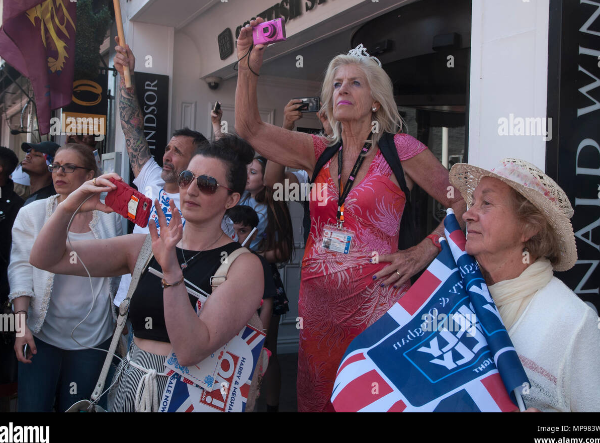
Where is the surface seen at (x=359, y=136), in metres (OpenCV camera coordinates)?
(0.29, -0.42, 2.46)

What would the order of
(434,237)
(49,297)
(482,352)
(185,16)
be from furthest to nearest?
(185,16), (49,297), (434,237), (482,352)

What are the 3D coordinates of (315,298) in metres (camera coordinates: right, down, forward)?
(0.07, 0.36, 2.35)

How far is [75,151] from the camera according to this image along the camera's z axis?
10.3 ft

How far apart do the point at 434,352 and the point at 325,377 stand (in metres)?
0.82

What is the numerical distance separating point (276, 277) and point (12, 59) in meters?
3.74

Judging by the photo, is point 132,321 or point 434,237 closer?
point 132,321

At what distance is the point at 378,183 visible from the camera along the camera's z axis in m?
2.28

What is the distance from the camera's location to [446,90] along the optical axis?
439cm

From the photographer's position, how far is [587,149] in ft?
6.76

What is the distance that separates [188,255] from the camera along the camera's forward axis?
2057 millimetres

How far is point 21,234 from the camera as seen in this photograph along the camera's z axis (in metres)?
2.92

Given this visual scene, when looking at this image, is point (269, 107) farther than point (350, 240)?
Yes

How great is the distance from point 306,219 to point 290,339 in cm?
423

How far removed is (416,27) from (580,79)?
1866 millimetres

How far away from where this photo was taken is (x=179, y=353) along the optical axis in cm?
169

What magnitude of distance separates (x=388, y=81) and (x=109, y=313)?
209 centimetres

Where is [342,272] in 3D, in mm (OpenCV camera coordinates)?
(190, 231, 2252)

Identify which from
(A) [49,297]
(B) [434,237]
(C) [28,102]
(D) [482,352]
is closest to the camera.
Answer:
(D) [482,352]

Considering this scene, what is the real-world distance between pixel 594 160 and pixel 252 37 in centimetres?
157

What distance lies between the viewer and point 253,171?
4.43m

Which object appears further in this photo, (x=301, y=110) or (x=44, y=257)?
(x=301, y=110)

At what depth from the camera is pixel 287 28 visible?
4988 millimetres
